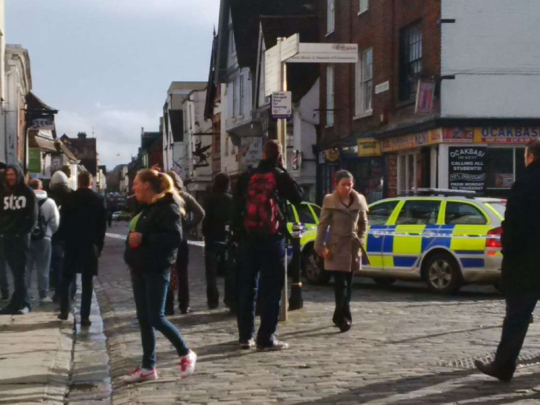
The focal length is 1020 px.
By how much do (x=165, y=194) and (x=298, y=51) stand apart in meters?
5.37

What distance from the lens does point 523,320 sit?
758 centimetres

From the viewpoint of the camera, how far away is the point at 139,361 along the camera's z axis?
9010mm

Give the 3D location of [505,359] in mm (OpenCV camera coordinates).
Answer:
(1771, 1175, 7634)

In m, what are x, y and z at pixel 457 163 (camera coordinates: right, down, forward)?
(4.31, -0.88, 23.34)

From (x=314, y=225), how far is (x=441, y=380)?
37.8 ft

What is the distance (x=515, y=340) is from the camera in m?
7.59

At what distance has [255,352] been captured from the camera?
30.9ft

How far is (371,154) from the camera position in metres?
28.0

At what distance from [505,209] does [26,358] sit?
4430 millimetres

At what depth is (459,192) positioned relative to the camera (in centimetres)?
1650

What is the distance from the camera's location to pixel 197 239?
4327 cm

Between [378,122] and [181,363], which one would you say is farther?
[378,122]

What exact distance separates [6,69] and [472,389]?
125 feet

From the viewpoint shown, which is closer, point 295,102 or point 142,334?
point 142,334

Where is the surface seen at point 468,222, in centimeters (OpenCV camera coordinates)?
(302, 30, 1549)

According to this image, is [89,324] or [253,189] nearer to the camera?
[253,189]

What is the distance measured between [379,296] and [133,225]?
807 centimetres

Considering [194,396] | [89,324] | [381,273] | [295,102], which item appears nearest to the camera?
[194,396]

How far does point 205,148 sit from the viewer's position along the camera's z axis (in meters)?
62.3

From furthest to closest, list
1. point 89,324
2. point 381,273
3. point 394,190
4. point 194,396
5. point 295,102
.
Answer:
point 295,102 > point 394,190 > point 381,273 > point 89,324 > point 194,396

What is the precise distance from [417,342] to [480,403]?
313 centimetres

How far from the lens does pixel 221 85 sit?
172ft
